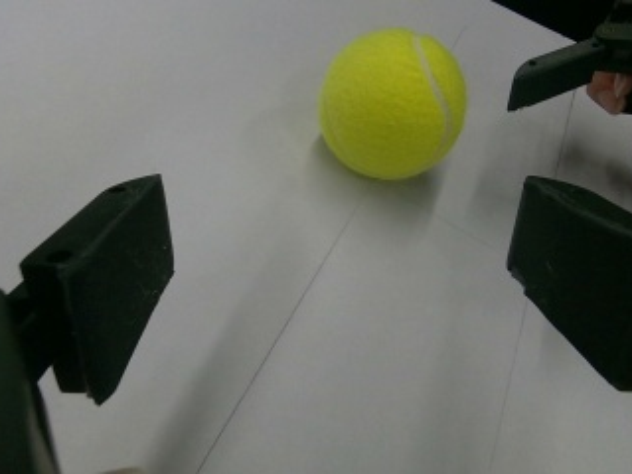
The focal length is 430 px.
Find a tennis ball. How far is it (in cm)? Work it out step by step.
Pixel: (394, 97)
Edges: (393, 28), (393, 178)
Size in the image = 178 - 28 = 150 px
True size ≈ 6.3 cm
Depth = focal length · true size / size in the image = 430 · 6.3 / 150 = 18.1 cm
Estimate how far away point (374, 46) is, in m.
0.17
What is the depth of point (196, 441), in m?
0.14
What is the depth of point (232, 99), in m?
0.23
